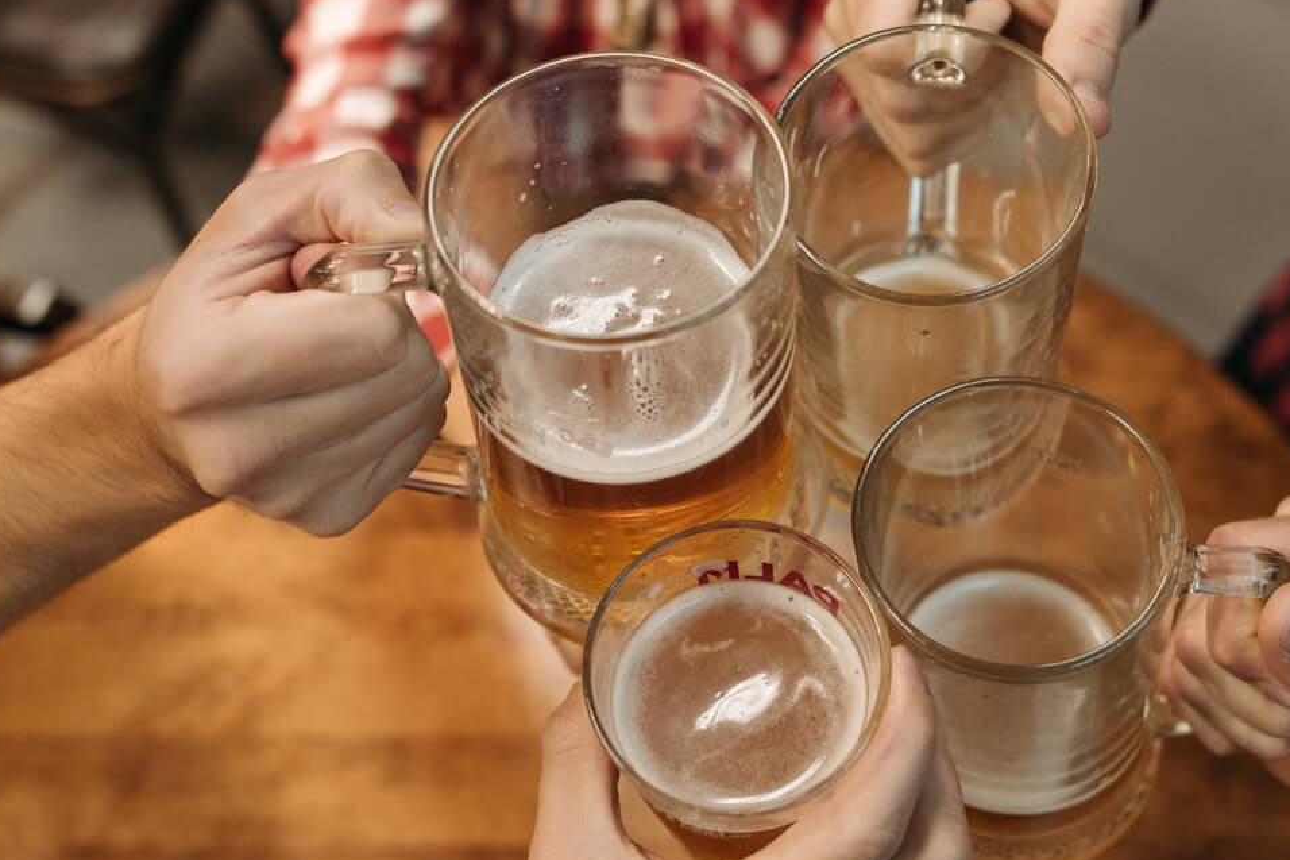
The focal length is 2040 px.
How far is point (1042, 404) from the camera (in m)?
0.505
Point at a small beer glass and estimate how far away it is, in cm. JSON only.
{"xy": [736, 681], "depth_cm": 49.0}
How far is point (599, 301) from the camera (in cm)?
49.0
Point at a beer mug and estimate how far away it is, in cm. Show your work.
Location: (605, 320)
Edge pixels: (582, 631), (605, 53)
Size in the image = sqrt((605 - 582)^2 + (631 - 53)^2) = 578 px
Physical size ≈ 13.8 cm
Depth = focal length * physical size / size in the image = 2040 * 13.8 / 578 = 48.7 cm
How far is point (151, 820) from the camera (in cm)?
64.7
